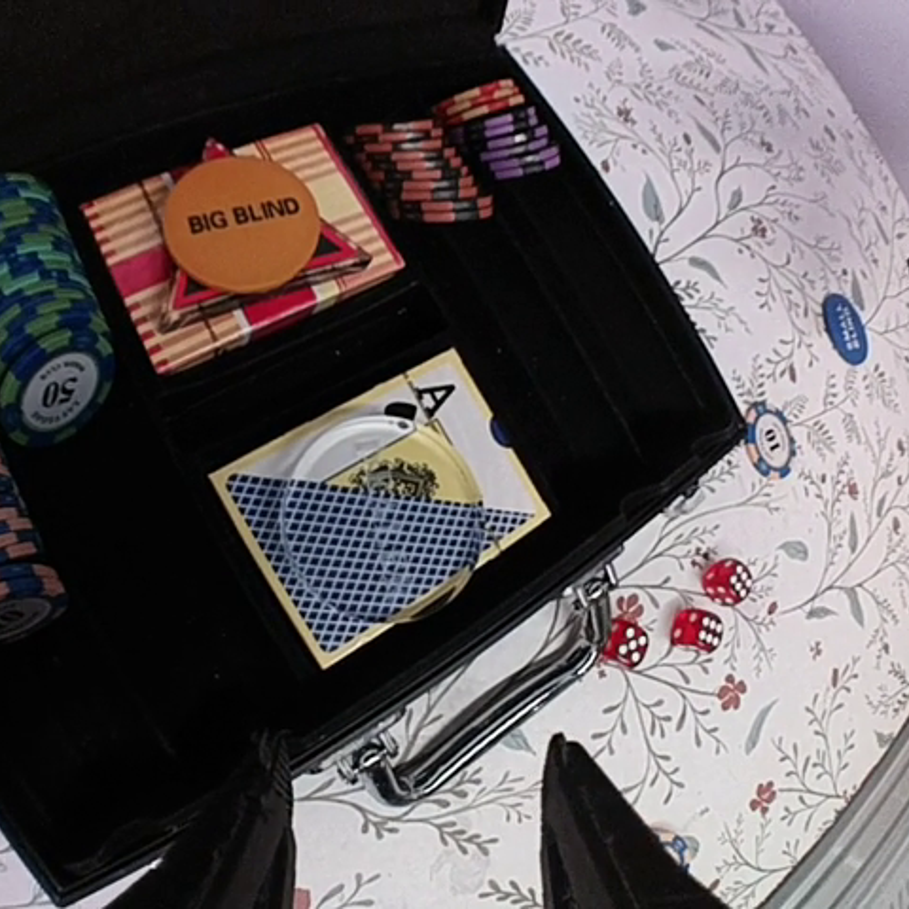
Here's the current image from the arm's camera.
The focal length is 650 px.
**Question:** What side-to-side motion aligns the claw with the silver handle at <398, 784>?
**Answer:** For the silver handle at <398, 784>: 0.006 metres to the left.

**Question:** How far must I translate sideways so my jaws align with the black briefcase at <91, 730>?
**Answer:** Should be 0.097 metres to the left.

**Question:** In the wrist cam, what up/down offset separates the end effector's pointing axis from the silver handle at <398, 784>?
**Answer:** The silver handle at <398, 784> is 0.086 metres down.

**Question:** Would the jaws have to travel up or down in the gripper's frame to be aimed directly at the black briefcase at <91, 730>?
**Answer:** For pointing at the black briefcase at <91, 730>, the required vertical shift in the tool frame is down.

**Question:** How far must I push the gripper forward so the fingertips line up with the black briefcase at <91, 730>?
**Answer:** Still 0.048 metres.

